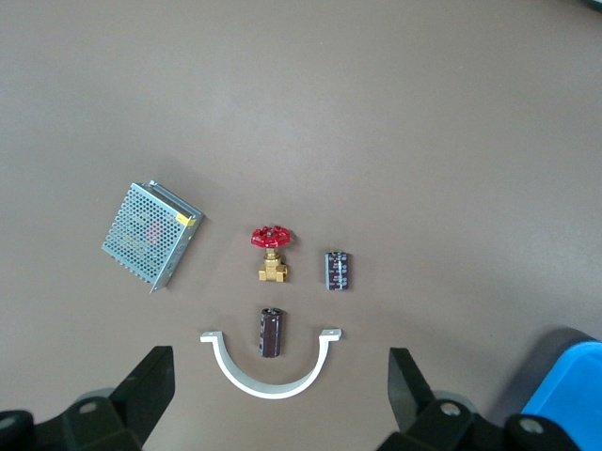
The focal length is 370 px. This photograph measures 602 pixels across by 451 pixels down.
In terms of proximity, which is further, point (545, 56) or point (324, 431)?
point (324, 431)

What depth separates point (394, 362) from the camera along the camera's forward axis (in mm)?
141

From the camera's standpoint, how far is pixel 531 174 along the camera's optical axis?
436 mm

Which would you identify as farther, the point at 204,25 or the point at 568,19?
the point at 204,25

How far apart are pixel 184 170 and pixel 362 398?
409 mm

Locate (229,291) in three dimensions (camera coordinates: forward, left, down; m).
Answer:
(0.529, 0.109, 0.091)

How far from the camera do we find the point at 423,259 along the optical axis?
470mm

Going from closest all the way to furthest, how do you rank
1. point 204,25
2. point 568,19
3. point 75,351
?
point 568,19 → point 204,25 → point 75,351

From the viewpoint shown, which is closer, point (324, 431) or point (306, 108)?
point (306, 108)

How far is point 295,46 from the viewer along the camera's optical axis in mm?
480

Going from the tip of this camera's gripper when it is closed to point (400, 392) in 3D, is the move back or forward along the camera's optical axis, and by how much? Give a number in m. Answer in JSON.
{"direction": "back", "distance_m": 0.033}

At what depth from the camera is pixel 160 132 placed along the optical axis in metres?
0.529

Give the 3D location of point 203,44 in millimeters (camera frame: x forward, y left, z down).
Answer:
(505, 140, -258)

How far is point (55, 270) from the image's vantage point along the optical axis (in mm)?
587

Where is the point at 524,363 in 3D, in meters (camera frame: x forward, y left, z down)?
(0.456, -0.278, 0.169)

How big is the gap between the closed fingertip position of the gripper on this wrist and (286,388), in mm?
380

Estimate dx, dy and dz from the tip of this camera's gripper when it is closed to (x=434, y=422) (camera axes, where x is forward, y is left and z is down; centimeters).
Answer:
(-6.6, -4.6, -1.0)

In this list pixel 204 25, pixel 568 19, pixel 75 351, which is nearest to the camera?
pixel 568 19

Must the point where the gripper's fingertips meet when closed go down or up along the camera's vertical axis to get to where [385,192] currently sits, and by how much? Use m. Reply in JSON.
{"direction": "up", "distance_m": 0.110}

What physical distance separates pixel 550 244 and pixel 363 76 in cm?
31.1

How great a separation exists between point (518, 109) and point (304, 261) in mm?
326

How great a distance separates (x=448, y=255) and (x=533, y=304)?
0.390 feet

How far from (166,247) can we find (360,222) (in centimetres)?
26.8

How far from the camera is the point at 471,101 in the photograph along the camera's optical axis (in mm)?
443

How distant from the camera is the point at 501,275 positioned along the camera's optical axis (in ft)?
1.485

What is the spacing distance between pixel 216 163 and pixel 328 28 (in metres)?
0.233

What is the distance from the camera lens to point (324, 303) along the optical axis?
50.1 cm
